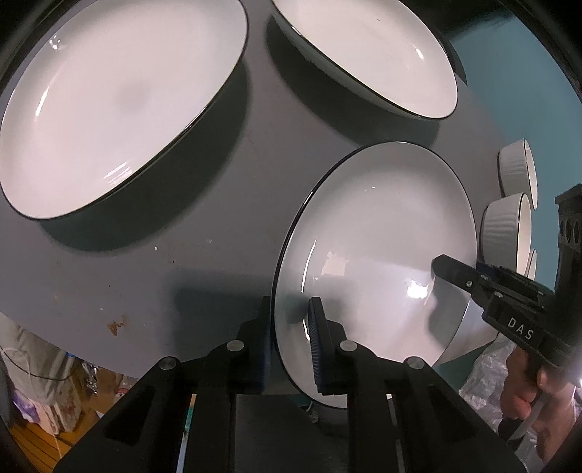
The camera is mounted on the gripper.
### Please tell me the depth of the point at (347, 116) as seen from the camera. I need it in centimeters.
12.8 centimeters

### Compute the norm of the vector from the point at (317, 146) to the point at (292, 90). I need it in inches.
1.6 inches

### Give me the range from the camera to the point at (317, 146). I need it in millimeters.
124 millimeters

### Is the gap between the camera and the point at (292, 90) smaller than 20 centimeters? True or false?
true

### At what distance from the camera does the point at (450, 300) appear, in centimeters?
16.6 centimeters

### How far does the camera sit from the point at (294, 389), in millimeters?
151 millimeters

